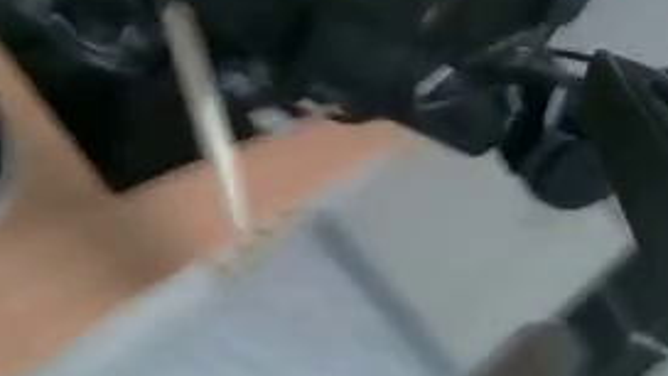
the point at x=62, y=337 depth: 60.0 centimeters
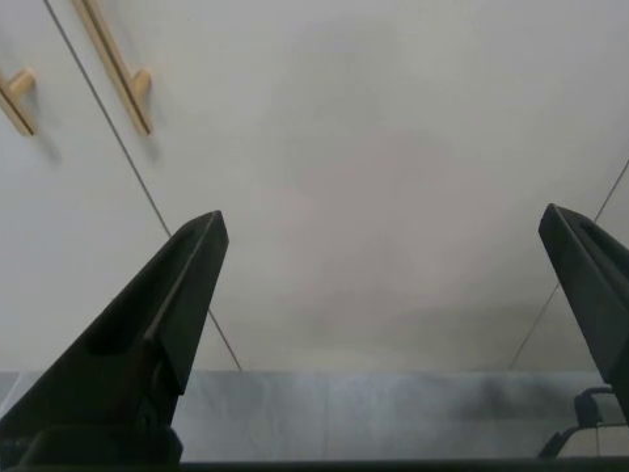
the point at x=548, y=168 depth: 29.8 centimeters
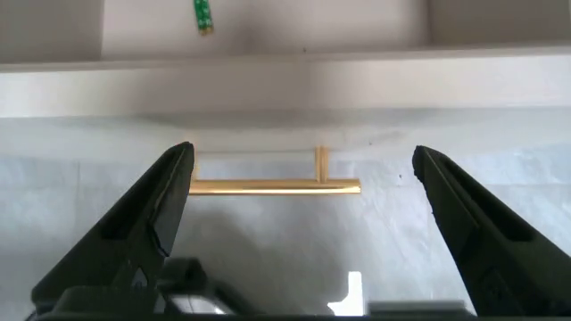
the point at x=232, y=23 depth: 31.4 centimeters
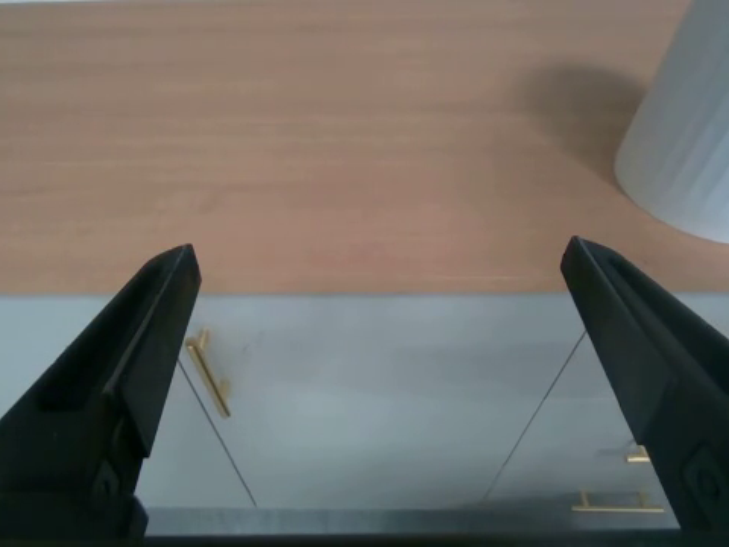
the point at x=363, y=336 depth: 42.6 centimeters
